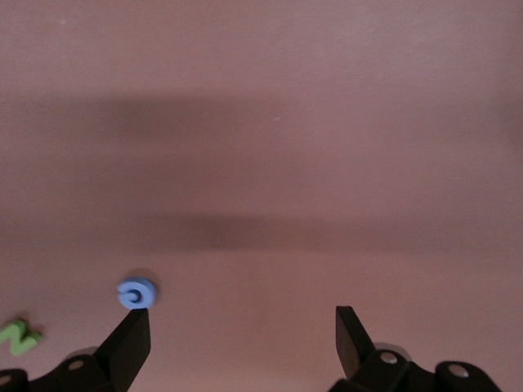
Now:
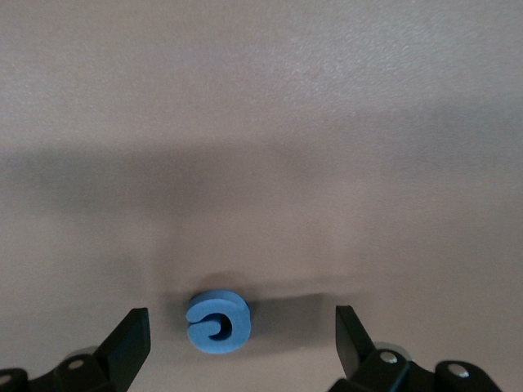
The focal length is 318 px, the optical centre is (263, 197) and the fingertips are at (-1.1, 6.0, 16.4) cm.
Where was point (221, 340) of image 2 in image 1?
[137, 304]
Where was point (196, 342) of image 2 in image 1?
[123, 303]
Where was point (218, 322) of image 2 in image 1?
[135, 294]
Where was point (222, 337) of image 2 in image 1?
[138, 302]
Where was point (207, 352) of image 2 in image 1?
[129, 309]
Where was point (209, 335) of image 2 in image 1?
[130, 300]
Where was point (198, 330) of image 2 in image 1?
[125, 297]
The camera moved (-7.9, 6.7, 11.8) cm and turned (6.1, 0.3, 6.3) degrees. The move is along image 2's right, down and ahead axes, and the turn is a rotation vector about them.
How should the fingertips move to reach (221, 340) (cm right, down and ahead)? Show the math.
Same point in image 1: (137, 304)
Lens distortion: small
Without the rotation = (137, 304) rotated by (-6.1, -0.3, -6.3) degrees = (144, 358)
Disparity in x = 144 - 221 = -77 px
Pixels from centre = 144 - 263 = -119 px
Depth = (focal length × move right - pixels from centre × move ahead) / disparity = (318 × (-7.9) - (-119) × 11.8) / (-77) = (-2512.2 - (-1404.2)) / (-77) = -1108 / (-77) = 14.4 cm
Right of the camera = (x - centre x) × depth / focal length = (221 - 263) × 14.4 / 318 = -1.9 cm
Down from the camera = (y - centre y) × depth / focal length = (340 - 197) × 14.4 / 318 = 6.5 cm
From the fingertips = (right, down, depth) - fingertips = (-1.9, 6.5, 14.4) - (-1.1, 6.0, 16.4) = (-0.8, 0.5, -2.0) cm
Between the fingers? yes
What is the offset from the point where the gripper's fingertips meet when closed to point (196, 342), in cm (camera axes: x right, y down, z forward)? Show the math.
Same point in image 1: (123, 303)
Lens distortion: small
Without the rotation = (123, 303) rotated by (-6.1, -0.3, -6.3) degrees = (130, 358)
Disparity in x = 130 - 196 = -66 px
Pixels from centre = 130 - 263 = -133 px
Depth = (focal length × move right - pixels from centre × move ahead) / disparity = (318 × (-7.9) - (-133) × 11.8) / (-66) = (-2512.2 - (-1569.4)) / (-66) = -942.8 / (-66) = 14.3 cm
Right of the camera = (x - centre x) × depth / focal length = (196 - 263) × 14.3 / 318 = -3.0 cm
Down from the camera = (y - centre y) × depth / focal length = (342 - 197) × 14.3 / 318 = 6.5 cm
From the fingertips = (right, down, depth) - fingertips = (-3.0, 6.5, 14.3) - (-1.1, 6.0, 16.4) = (-1.9, 0.5, -2.1) cm
Between the fingers? yes
